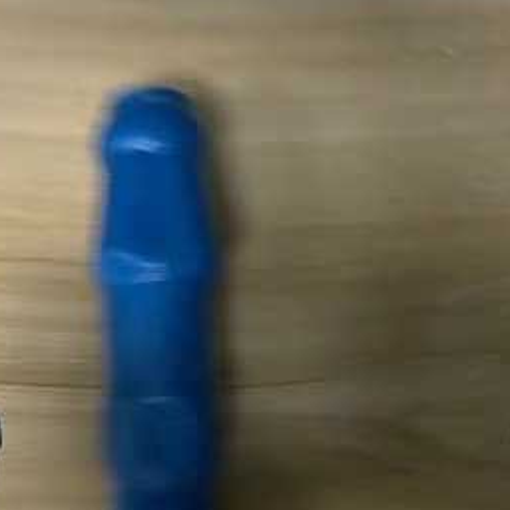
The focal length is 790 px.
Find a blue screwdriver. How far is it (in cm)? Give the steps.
Location: (160, 427)
Edges: (104, 419), (216, 419)
Apparent size = 216 - 104 = 112 px
Physical size ≈ 1.8 cm
Distance from the camera = focal length · physical size / apparent size = 790 · 1.8 / 112 = 12.7 cm
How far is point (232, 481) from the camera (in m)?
0.135
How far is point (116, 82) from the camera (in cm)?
15.0
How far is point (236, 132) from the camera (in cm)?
14.7
